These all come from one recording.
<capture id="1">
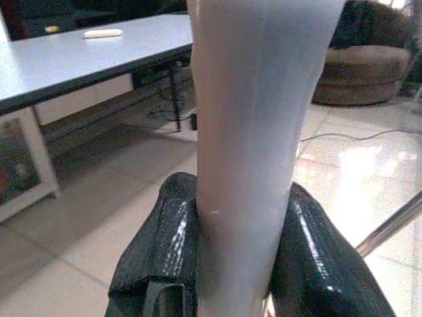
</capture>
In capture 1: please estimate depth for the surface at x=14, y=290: 940 mm
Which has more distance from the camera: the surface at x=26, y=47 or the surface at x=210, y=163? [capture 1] The surface at x=26, y=47
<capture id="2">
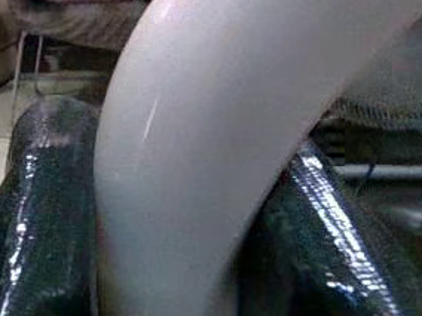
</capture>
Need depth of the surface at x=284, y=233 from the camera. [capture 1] 73 mm
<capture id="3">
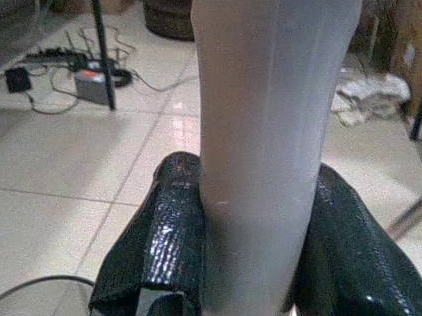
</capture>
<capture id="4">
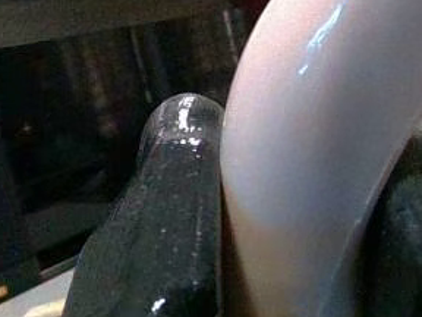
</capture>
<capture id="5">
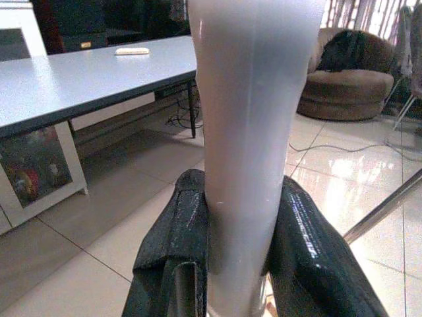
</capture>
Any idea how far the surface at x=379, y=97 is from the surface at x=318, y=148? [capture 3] 1516 mm
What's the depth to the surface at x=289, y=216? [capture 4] 66 mm
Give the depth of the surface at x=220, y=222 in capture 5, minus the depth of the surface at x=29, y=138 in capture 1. -1114 mm
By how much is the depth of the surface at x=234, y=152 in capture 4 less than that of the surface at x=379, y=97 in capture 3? 1376 mm
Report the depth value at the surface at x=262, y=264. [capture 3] 72 mm
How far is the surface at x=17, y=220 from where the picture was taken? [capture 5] 1054 mm
